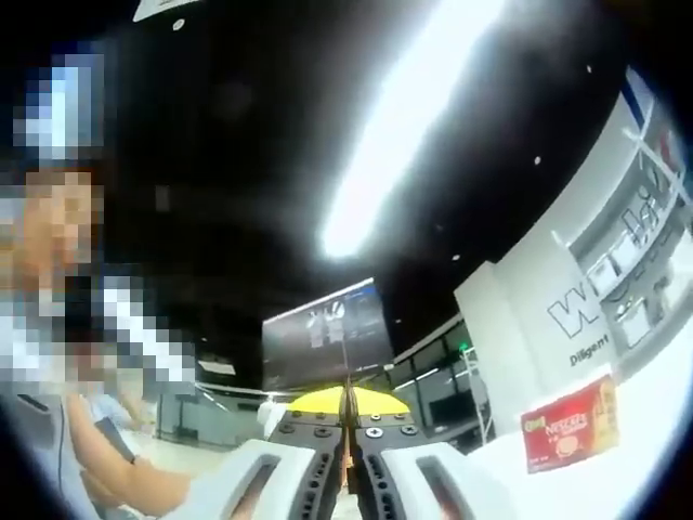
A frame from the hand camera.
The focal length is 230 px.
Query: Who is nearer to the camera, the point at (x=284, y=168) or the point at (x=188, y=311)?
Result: The point at (x=284, y=168).
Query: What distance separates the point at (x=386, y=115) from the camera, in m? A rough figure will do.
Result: 1.2 meters.
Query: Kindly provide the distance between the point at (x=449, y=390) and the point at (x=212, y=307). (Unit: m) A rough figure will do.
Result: 4.0 meters.
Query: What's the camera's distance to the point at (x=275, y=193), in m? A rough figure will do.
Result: 1.8 meters.
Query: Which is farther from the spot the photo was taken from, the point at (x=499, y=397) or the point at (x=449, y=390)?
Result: The point at (x=449, y=390).
